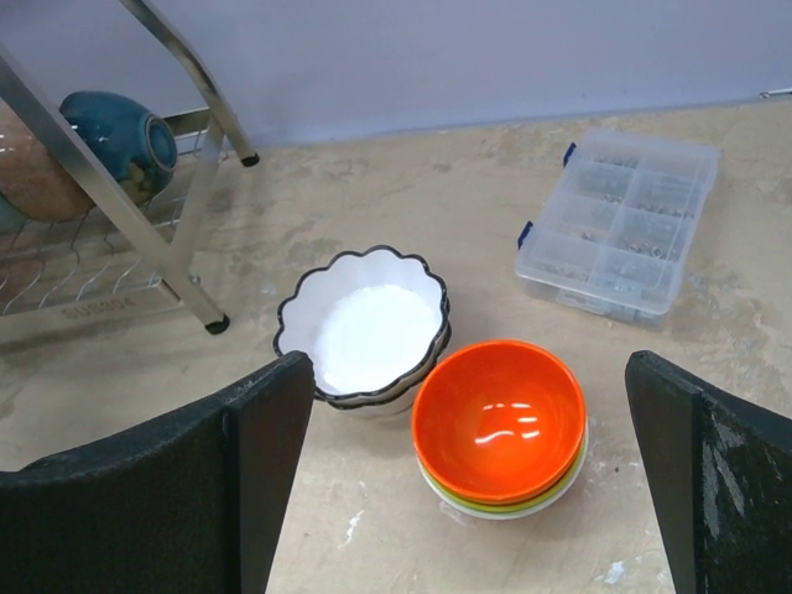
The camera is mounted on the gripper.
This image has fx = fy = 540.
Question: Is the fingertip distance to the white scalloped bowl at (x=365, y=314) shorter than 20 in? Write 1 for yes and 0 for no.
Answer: 1

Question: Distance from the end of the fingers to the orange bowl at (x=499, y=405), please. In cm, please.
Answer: roughly 23.7 cm

